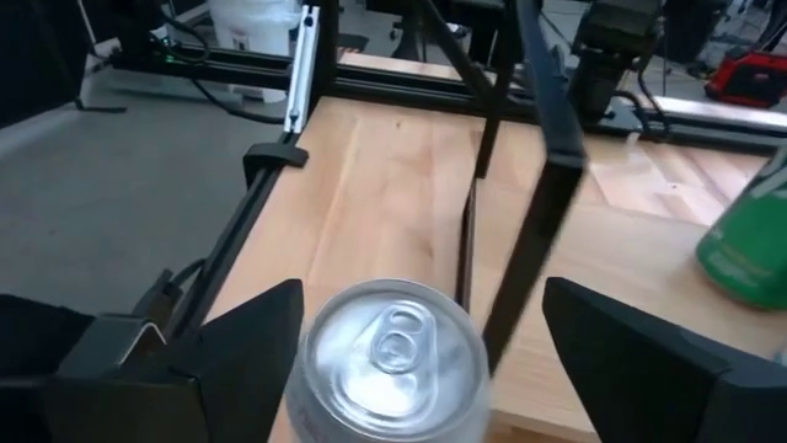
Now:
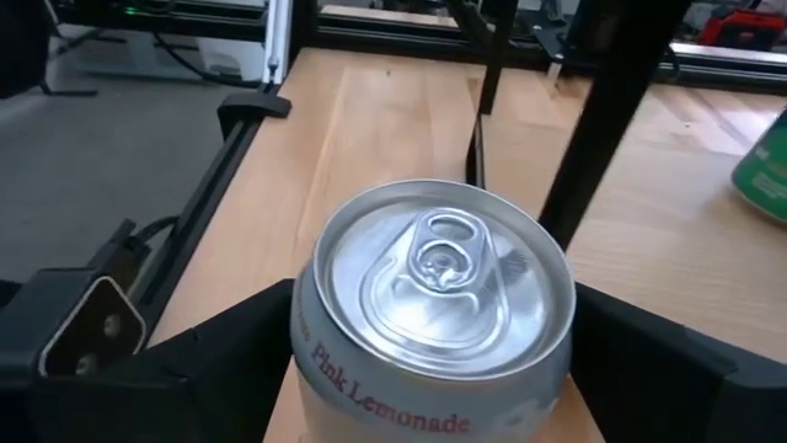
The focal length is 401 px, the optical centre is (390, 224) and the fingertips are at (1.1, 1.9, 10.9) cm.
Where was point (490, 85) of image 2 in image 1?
[486, 146]
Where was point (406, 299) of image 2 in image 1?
[366, 377]
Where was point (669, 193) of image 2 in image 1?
[637, 263]
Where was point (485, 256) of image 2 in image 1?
[427, 346]
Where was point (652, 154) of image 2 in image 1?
[626, 223]
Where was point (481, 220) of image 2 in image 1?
[431, 314]
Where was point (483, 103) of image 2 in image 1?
[479, 166]
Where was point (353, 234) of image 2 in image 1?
[335, 320]
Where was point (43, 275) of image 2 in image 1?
[104, 320]
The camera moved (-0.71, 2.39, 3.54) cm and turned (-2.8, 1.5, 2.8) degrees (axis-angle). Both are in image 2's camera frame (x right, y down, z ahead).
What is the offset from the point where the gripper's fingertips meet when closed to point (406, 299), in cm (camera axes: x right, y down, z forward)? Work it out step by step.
Same point in image 1: (366, 377)
Lens distortion: small
Without the rotation = (366, 377) rotated by (2.8, -1.5, -2.8) degrees = (363, 356)
Parallax in y = 356 - 299 = 57 px
Pixels from centre = 356 - 224 = 132 px
Depth = (focal length * move down - pixels from centre * move ahead) / parallax = (401 * 2.39 - 132 * 3.54) / 57 = (958.39 - 467.28) / 57 = 491.11 / 57 = 8.6 cm
Right of the camera = (x - centre x) * depth / focal length = (406 - 390) * 8.6 / 401 = 0.3 cm
Down from the camera = (y - centre y) * depth / focal length = (299 - 224) * 8.6 / 401 = 1.6 cm
From the fingertips = (right, down, depth) - fingertips = (0.3, 1.6, 8.6) - (1.1, 1.9, 10.9) = (-0.8, -0.3, -2.3) cm
Is that point where the fingertips would close? maybe
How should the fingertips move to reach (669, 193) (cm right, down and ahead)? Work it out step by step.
Same point in image 1: (637, 263)
Lens distortion: small
Without the rotation = (637, 263) rotated by (2.8, -1.5, -2.8) degrees = (623, 231)
Parallax in x = 623 - 669 = -46 px
Pixels from centre = 623 - 390 = 233 px
Depth = (focal length * move right - pixels from centre * move ahead) / parallax = (401 * (-0.71) - 233 * 3.54) / (-46) = (-284.71 - 824.82) / (-46) = -1109.53 / (-46) = 24.1 cm
Right of the camera ≈ 17.0 cm
Down from the camera ≈ -1.9 cm
From the fingertips = (right, down, depth) - fingertips = (17.0, -1.9, 24.1) - (1.1, 1.9, 10.9) = (15.9, -3.8, 13.2) cm
Is that point where the fingertips would close? no
